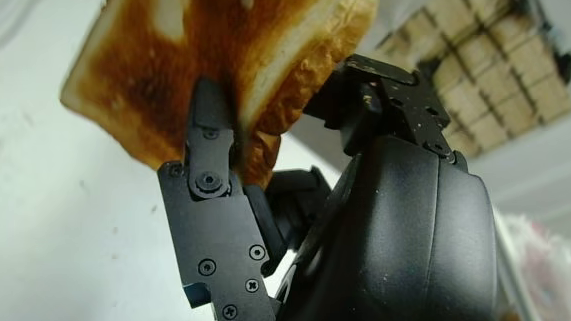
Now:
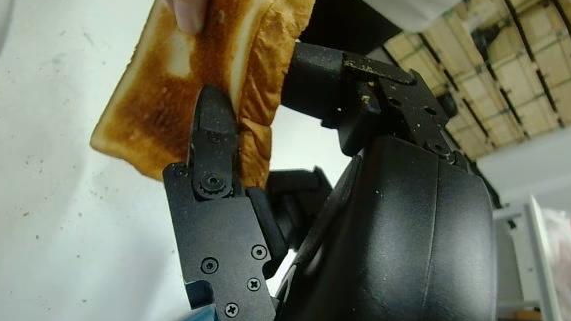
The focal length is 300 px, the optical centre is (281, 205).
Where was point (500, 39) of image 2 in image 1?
[442, 69]
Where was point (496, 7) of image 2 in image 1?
[434, 42]
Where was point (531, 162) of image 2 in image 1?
[490, 174]
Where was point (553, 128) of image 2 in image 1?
[503, 140]
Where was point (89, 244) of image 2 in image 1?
[31, 301]
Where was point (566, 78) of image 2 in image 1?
[507, 96]
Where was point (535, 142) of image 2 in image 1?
[489, 155]
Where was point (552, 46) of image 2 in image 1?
[489, 69]
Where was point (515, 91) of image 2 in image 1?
[462, 112]
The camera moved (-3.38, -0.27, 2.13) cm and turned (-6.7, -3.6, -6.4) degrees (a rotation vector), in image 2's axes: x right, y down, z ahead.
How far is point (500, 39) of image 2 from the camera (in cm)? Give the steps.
In image 1: (442, 69)
Lens distortion: small
With the camera's turn undone = (442, 69) rotated by (6.7, 3.6, 6.4) degrees = (496, 40)
Parallax in x = 496 - 500 = -4 px, too small to triangulate
Depth ~ 212.0 cm
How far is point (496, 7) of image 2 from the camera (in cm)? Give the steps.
In image 1: (434, 42)
Lens distortion: small
With the camera's turn undone = (434, 42) rotated by (6.7, 3.6, 6.4) degrees = (493, 8)
Parallax in x = 493 - 496 = -3 px, too small to triangulate
Depth ~ 202.6 cm
